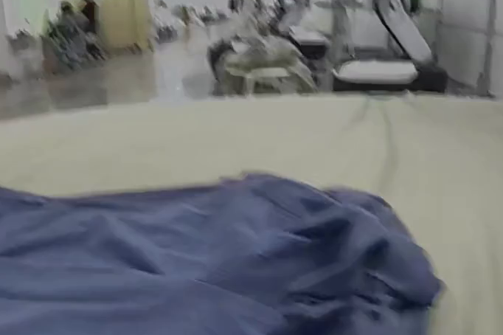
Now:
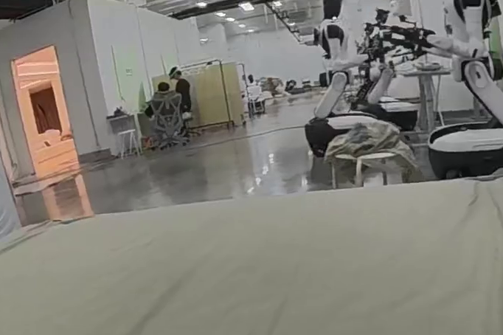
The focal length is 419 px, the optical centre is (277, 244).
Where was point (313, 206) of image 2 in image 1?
[185, 113]
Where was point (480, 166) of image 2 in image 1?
[381, 90]
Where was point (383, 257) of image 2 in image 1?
[243, 158]
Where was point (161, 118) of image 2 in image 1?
[64, 40]
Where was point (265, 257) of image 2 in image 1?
[115, 158]
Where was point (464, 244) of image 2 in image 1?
[340, 149]
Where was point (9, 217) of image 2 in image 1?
out of view
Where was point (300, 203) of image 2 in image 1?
[173, 110]
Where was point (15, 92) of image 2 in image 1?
out of view
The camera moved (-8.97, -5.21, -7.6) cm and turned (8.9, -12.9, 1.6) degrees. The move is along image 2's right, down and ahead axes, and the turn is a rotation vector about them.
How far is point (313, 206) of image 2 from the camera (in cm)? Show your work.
In image 1: (185, 113)
Lens distortion: too large to triangulate
Depth: about 101.0 cm
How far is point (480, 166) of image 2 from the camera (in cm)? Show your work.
In image 1: (381, 90)
Lens distortion: too large to triangulate
Depth: about 231.2 cm
